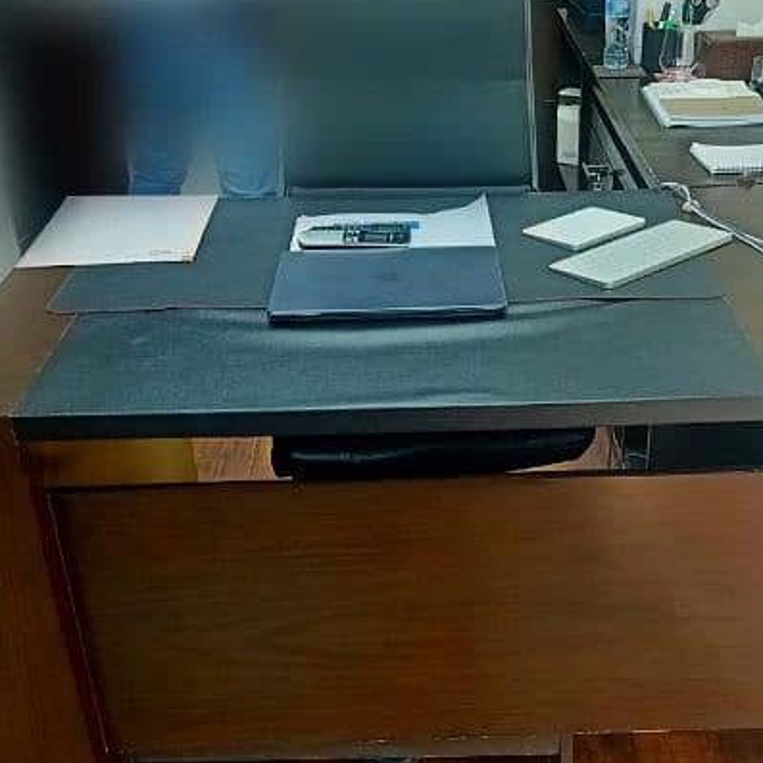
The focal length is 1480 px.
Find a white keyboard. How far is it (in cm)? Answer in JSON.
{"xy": [642, 254], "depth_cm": 199.1}
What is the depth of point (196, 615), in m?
1.850
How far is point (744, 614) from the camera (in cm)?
186.4
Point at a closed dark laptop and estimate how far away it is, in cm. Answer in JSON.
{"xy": [389, 285], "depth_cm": 191.8}
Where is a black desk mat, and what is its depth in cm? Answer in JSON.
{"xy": [383, 369], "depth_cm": 173.3}
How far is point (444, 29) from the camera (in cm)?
246.2
